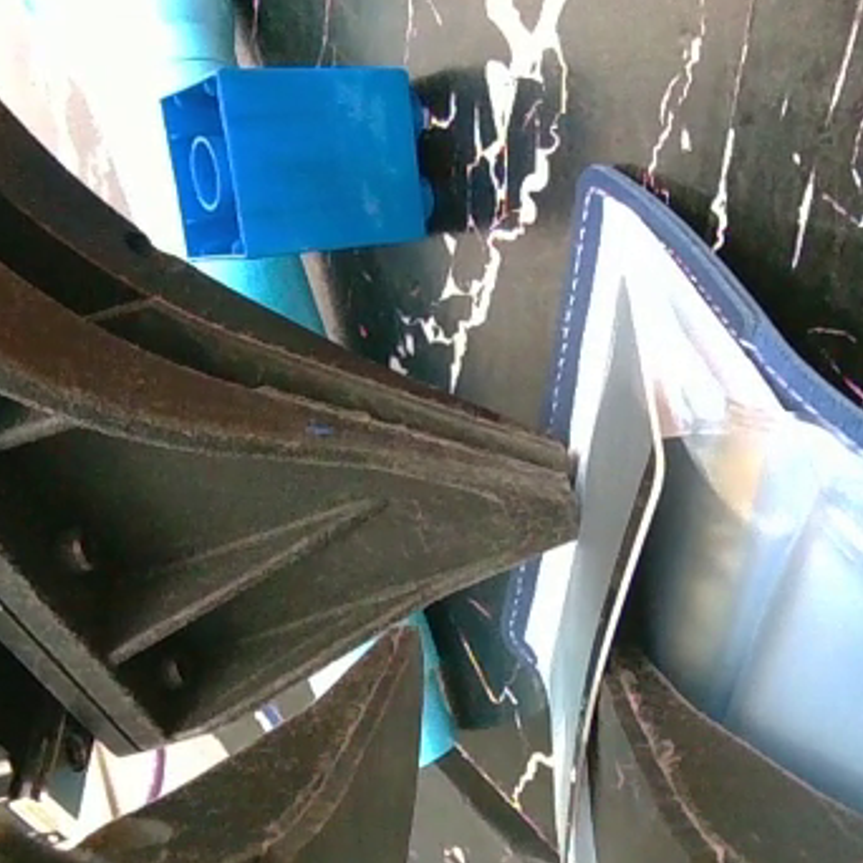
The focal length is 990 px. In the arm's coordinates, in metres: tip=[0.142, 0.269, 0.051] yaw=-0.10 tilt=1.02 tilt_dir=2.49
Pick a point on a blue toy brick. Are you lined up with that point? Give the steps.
Blue toy brick: at (293, 157)
Where the gripper would land if lowered straight down: (684, 584)
Gap right in the picture: about -0.070 m
Gap up in the picture: about 0.067 m
Picture right, in the arm's axes = (cos(yaw), sin(yaw)) = (cos(-0.10), sin(-0.10)) = (0.995, -0.100)
Picture up, in the arm's axes = (-sin(yaw), cos(yaw)) = (0.100, 0.995)
Move = gap right * picture right + gap up * picture up = -0.070 * (0.995, -0.100) + 0.067 * (0.100, 0.995) = (-0.063, 0.074) m
Goal = tip + move = (0.142, 0.269) + (-0.063, 0.074) = (0.079, 0.343) m
Length of the move = sqrt((-0.063)^2 + 0.074^2) = 0.097 m
Lined up (within 0.02 m)? 0.097 >= 0.02, so no
